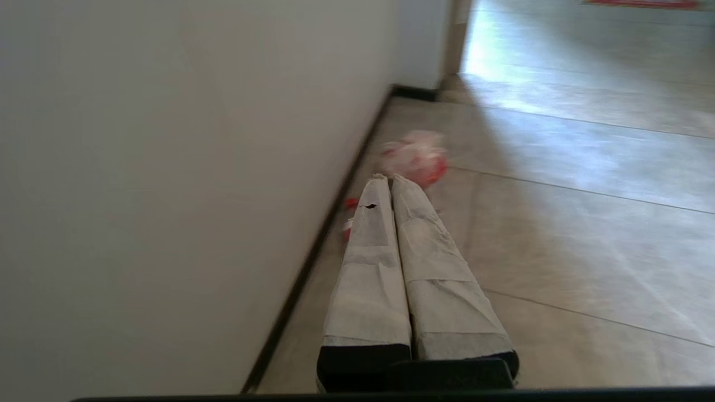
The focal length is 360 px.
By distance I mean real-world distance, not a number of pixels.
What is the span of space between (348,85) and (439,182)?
0.402 meters

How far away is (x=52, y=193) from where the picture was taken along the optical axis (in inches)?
11.38

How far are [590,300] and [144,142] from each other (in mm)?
921

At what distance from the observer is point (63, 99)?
282 mm

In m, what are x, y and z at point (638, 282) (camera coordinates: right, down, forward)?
(0.663, 0.180, 0.852)

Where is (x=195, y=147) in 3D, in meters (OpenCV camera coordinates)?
(-0.195, -0.072, 0.437)

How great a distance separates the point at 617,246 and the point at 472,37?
4.237 ft

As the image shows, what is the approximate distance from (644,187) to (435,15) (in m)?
0.835

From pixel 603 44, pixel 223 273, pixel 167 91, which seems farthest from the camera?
pixel 603 44

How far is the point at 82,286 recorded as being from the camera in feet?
1.086

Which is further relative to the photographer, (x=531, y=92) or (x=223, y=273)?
(x=531, y=92)

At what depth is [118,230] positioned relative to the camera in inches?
14.05

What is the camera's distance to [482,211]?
1.022 meters

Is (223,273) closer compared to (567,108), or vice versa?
(223,273)

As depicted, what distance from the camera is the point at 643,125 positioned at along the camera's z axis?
4.141ft

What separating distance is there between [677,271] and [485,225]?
0.453 meters

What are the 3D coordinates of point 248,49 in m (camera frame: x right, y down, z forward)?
(-0.149, -0.215, 0.496)

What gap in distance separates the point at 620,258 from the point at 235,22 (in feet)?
3.250

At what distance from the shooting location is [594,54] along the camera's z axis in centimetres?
163.3

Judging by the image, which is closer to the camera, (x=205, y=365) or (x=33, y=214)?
(x=33, y=214)

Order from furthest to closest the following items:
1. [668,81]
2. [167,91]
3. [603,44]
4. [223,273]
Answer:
[603,44] > [668,81] > [223,273] > [167,91]

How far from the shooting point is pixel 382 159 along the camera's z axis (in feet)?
3.512

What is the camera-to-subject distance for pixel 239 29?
18.35 inches
